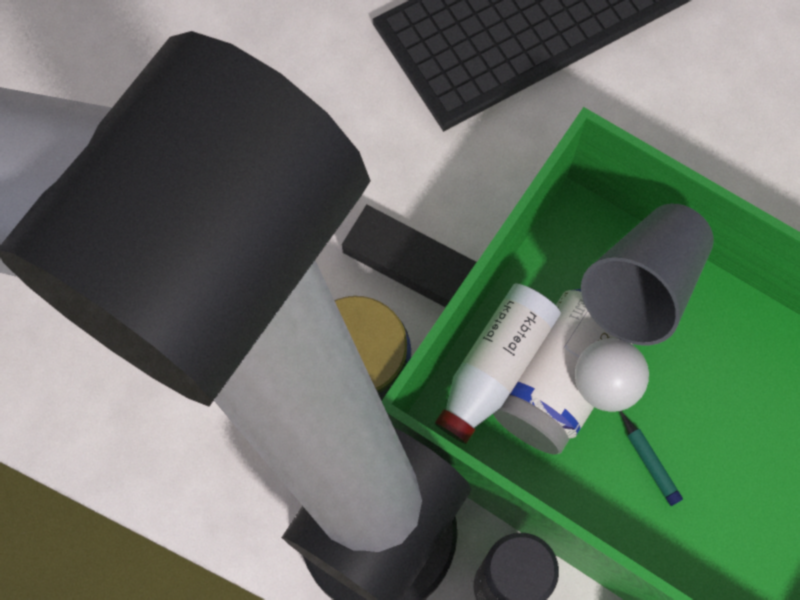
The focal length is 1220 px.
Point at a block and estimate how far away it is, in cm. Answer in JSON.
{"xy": [407, 256], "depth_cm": 105.0}
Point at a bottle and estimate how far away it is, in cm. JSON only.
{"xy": [497, 360], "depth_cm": 94.8}
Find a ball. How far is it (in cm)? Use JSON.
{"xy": [611, 374], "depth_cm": 91.7}
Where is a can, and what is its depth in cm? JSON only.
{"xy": [517, 570], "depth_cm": 85.7}
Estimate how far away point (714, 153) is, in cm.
110.8
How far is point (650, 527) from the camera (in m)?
0.997
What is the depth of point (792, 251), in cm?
97.2
